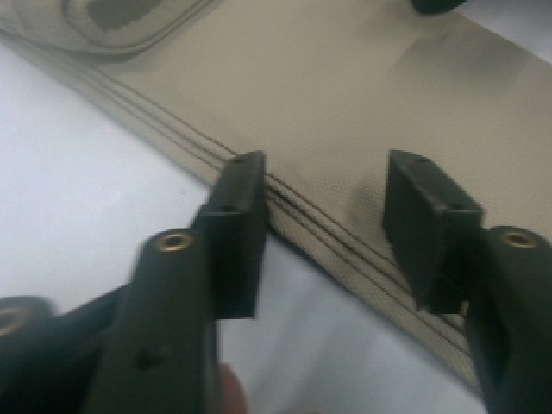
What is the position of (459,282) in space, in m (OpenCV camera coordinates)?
(0.035, 0.014, 0.069)

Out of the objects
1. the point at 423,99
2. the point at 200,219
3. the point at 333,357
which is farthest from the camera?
the point at 423,99

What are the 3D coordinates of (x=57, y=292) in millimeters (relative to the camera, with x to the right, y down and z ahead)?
(-54, 21, 98)

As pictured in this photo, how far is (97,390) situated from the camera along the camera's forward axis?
0.146 feet

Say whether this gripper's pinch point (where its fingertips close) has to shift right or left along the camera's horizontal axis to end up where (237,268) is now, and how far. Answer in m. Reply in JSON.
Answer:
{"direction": "left", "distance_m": 0.021}

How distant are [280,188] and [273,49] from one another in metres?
0.061

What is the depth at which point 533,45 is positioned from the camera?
0.459 feet

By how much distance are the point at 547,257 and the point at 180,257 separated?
6.1 cm

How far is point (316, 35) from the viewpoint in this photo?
13.8 cm

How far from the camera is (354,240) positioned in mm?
95

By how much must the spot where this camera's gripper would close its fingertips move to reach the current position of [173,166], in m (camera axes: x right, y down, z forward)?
(-0.043, -0.007, 0.002)

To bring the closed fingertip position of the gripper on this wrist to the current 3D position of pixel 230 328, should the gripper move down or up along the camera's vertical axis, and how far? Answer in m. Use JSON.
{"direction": "down", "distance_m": 0.036}

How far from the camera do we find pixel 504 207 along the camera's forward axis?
100 millimetres

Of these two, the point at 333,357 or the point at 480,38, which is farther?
the point at 480,38

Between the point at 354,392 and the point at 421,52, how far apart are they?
114 millimetres

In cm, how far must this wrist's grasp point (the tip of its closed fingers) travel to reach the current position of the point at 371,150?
1.9

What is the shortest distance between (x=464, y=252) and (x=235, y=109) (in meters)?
0.081

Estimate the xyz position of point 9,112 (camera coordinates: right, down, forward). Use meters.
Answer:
(-0.088, -0.031, 0.130)

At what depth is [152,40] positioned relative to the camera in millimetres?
134

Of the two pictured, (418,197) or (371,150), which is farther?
(371,150)

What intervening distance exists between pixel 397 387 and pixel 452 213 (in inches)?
1.94

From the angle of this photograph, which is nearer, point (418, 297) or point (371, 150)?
point (418, 297)

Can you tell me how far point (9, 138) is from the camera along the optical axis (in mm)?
126

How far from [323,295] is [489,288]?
0.145 ft

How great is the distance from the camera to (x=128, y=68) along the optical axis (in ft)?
0.417

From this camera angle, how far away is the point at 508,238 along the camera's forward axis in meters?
0.064

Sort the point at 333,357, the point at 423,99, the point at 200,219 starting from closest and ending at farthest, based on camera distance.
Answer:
the point at 200,219
the point at 333,357
the point at 423,99
